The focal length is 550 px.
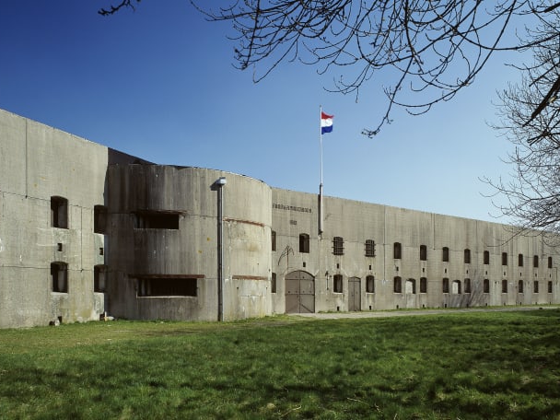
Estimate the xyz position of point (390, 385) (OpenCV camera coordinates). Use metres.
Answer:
(1.73, 2.74, 8.45)

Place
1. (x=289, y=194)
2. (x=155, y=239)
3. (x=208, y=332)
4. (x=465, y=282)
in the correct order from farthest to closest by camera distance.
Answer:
(x=465, y=282), (x=289, y=194), (x=155, y=239), (x=208, y=332)

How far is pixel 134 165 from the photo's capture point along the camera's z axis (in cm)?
2399

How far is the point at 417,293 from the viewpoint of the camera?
40779 millimetres

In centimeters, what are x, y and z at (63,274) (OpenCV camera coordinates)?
(-860, 258, 2190)

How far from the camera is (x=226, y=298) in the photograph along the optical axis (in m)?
24.8

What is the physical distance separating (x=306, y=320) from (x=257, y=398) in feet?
59.5

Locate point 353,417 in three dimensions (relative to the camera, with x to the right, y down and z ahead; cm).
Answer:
(92, 262, 684)

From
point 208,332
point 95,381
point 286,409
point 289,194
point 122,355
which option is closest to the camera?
point 286,409

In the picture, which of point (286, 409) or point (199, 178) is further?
point (199, 178)

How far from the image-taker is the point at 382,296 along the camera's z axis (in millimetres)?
37840

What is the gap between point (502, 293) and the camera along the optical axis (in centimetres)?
4897

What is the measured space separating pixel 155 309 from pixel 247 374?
48.8 feet

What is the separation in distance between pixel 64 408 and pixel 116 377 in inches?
74.9

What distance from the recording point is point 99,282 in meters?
23.9

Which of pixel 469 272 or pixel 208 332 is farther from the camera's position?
pixel 469 272

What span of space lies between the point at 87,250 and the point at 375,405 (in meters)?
18.0

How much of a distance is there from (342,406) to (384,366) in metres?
3.05

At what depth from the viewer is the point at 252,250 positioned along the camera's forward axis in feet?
86.6

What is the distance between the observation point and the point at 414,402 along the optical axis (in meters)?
7.43

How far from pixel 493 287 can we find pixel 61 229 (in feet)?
126

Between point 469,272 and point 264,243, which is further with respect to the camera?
point 469,272

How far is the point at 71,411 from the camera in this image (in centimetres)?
700
